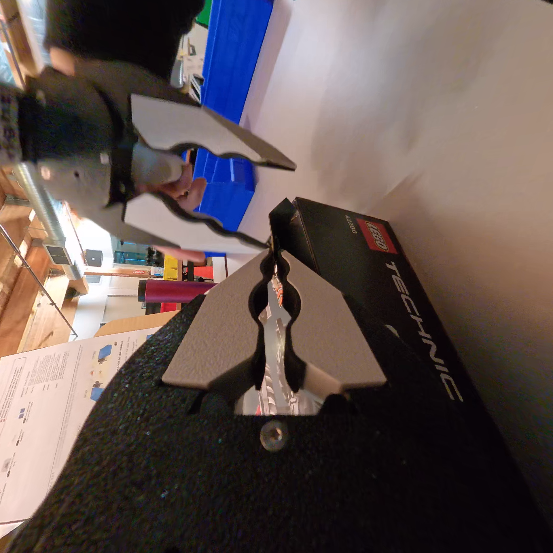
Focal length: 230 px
In camera coordinates, the surface at (229,84) has a depth of 0.584 metres.
The box at (389,284) appears at a camera distance of 0.140 metres.
Out of the surface at (286,185) and the surface at (239,176), the one further from the camera is the surface at (239,176).
Measured from the camera, the surface at (363,352) is 0.073 metres away.
Looking at the surface at (328,287) and the surface at (287,45), the camera sits closer to the surface at (328,287).
The z-distance from the camera to the surface at (127,123) is 0.140 metres.
